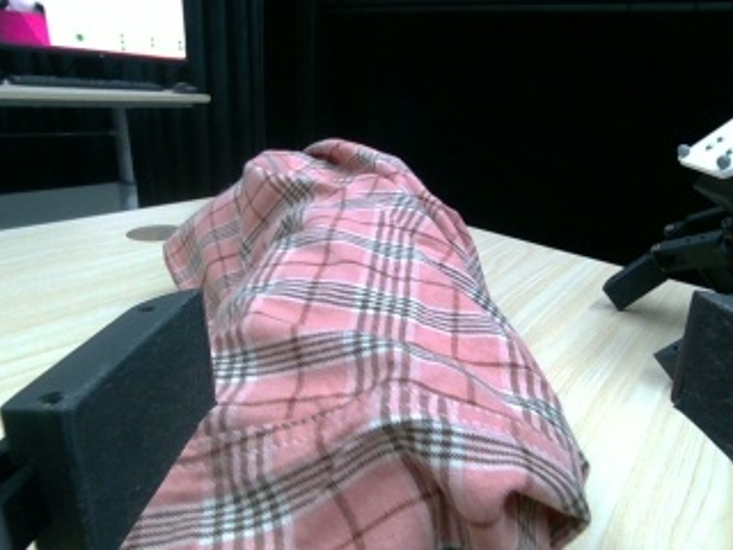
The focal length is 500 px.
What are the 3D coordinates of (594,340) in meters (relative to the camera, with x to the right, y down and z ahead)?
(0.146, 0.042, 0.309)

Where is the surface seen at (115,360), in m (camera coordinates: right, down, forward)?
(-0.034, 0.012, 0.069)

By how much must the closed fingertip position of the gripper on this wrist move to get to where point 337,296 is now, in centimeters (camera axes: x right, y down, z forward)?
(-2.6, -0.1, 4.2)

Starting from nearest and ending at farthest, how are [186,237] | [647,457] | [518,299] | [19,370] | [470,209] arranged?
[647,457]
[19,370]
[186,237]
[518,299]
[470,209]

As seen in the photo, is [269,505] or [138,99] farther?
[138,99]

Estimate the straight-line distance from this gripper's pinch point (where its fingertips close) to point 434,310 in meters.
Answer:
0.04

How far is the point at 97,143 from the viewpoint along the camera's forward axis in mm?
2016

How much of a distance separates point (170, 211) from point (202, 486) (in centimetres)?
45.5

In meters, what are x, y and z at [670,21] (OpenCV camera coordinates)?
(0.626, -0.523, 0.979)

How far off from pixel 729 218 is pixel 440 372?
277 mm

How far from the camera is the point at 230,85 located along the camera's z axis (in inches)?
97.92

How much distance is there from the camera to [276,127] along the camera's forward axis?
5.539 feet

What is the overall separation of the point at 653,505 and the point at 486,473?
0.14m

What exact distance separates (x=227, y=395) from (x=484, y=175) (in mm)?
1333

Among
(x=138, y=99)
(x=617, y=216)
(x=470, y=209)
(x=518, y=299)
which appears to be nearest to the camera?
(x=518, y=299)

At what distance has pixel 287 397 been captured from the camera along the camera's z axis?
12.4 cm

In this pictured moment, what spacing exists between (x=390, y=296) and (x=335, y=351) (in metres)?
0.04

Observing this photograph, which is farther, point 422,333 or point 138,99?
point 138,99

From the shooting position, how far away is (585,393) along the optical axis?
25.5cm

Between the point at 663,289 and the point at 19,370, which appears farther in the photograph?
the point at 663,289

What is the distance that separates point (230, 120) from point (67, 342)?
2457 mm

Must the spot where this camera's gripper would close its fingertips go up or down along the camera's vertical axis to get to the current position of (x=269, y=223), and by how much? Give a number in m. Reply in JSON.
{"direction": "up", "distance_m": 0.033}

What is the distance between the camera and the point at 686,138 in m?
1.00

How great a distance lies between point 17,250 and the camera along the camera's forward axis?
15.78 inches

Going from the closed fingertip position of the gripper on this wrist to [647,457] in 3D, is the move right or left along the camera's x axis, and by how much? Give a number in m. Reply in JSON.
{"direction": "right", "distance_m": 0.107}

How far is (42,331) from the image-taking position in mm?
287

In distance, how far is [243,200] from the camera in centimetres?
25.4
